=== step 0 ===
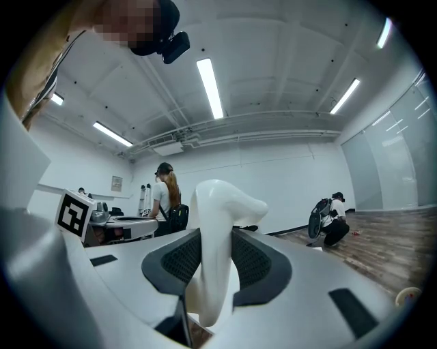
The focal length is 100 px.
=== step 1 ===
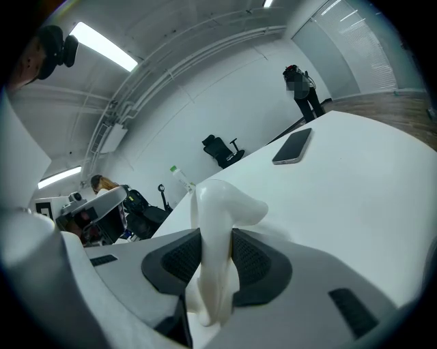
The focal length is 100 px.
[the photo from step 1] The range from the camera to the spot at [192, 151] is 2.54 metres.
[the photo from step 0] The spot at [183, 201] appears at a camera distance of 2.98 metres.
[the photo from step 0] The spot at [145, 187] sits 3.26 metres from the camera.
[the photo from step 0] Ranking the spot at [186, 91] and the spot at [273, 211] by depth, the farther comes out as the spot at [273, 211].
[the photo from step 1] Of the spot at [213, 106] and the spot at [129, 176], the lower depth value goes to the spot at [213, 106].
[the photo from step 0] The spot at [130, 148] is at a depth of 2.99 metres.
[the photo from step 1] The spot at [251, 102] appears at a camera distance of 2.24 metres.
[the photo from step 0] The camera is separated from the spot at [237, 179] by 2.93 metres.
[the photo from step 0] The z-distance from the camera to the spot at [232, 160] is 3.08 metres.
